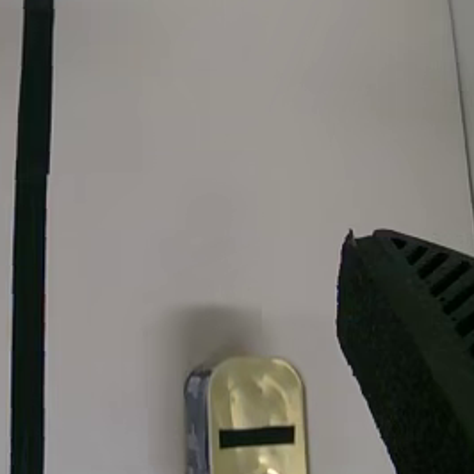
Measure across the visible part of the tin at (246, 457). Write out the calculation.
True size ≈ 6.6 cm
Edges: (186, 457), (309, 457)
Size in pixels = 309 - 186 = 123 px
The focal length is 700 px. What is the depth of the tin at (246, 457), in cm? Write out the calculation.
Depth = focal length · true size / size in pixels = 700 · 6.6 / 123 = 37.6 cm
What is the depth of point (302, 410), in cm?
37.6
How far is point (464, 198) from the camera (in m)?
0.495
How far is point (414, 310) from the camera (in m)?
0.091
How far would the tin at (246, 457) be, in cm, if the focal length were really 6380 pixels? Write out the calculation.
Depth = focal length · true size / size in pixels = 6380 · 6.6 / 123 = 342.3 cm
